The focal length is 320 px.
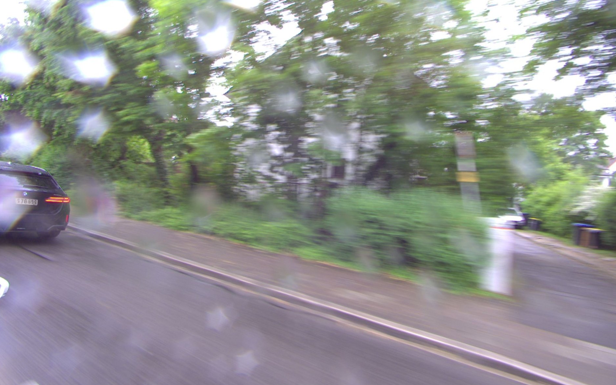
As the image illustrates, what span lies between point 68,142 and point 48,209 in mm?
10075

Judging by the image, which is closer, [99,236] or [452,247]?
[452,247]

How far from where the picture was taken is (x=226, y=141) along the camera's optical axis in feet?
26.6

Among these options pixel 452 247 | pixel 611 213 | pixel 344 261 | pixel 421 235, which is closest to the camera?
pixel 452 247

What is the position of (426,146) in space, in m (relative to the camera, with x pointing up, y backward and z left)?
(1.10, -8.07, -2.98)

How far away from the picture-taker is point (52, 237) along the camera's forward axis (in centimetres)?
629

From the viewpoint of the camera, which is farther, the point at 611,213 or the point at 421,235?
the point at 611,213

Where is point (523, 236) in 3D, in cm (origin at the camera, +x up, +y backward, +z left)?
(-256, -1910, -1290)

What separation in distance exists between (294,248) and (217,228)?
2.44 meters

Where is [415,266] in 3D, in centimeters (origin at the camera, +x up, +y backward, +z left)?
(-158, -707, -239)

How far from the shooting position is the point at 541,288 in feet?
24.6

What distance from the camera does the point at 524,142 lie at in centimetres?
854

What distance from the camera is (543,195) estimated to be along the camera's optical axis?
22.6 metres

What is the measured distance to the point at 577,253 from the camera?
46.4 feet

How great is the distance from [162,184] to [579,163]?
32.9 metres

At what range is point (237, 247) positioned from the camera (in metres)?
8.28

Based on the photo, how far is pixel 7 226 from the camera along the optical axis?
18.1 ft

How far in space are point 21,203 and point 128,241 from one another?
2.28m

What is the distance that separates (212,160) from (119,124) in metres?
3.26

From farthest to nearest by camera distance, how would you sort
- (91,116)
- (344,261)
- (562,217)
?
1. (562,217)
2. (91,116)
3. (344,261)

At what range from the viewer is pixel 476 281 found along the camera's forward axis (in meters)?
6.02

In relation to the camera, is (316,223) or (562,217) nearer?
(316,223)

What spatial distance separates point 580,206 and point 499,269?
1503 centimetres
